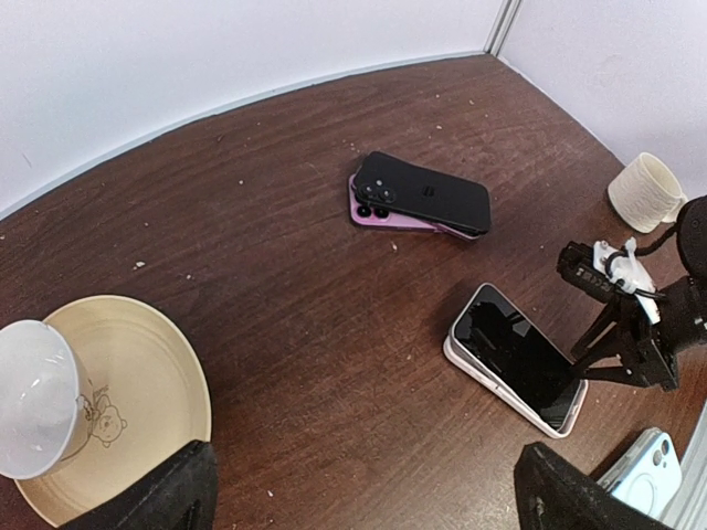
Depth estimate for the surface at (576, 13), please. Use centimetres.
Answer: ~51.5 centimetres
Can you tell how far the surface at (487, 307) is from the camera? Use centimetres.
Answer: ~32.4 centimetres
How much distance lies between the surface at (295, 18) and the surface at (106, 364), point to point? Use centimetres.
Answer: ~46.8 centimetres
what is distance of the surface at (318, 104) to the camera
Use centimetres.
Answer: ~46.7 centimetres
